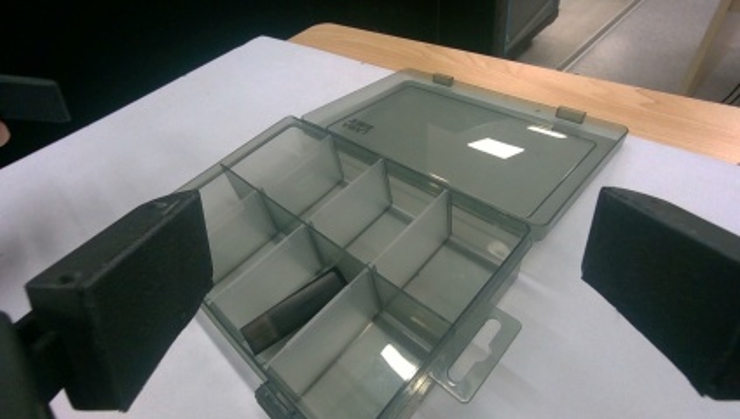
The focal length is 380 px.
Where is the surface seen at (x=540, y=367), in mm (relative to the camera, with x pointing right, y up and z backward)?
(80, -74, -177)

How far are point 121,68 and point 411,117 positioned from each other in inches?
25.34

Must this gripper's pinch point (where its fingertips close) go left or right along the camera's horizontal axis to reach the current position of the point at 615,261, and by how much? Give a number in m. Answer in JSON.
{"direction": "right", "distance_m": 0.041}

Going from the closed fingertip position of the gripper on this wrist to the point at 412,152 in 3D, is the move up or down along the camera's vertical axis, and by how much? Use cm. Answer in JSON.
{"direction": "up", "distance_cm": 5.0}

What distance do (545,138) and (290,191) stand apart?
0.191 metres

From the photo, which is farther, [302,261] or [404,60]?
[404,60]

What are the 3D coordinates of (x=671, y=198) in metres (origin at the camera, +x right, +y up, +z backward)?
(0.184, 0.007, -0.229)

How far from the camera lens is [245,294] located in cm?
19.5

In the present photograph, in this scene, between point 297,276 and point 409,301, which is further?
point 297,276

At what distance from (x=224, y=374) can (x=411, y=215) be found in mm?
144

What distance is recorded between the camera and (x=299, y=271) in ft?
0.721

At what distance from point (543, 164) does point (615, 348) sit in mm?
130

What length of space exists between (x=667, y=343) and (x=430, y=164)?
0.222 m

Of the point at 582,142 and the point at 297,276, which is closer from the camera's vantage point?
the point at 297,276

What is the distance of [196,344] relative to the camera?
8.46 inches

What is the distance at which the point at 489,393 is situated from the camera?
173mm

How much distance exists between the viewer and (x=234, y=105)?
0.401 meters

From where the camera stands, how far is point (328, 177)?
276 mm

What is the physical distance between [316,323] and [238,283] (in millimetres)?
49

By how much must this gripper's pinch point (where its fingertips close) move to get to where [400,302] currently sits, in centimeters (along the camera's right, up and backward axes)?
(0.6, -3.8, -6.6)

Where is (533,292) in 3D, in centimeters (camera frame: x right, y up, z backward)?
(8.8, -4.5, -20.4)

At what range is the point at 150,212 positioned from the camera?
0.225ft

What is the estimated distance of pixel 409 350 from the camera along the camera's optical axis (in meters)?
0.191

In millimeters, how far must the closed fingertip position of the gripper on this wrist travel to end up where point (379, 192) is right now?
135

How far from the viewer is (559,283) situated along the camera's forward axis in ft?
0.670

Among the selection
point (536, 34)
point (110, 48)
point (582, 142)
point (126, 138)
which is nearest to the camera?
point (582, 142)

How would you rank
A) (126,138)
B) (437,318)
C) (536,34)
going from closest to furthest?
(437,318) < (126,138) < (536,34)
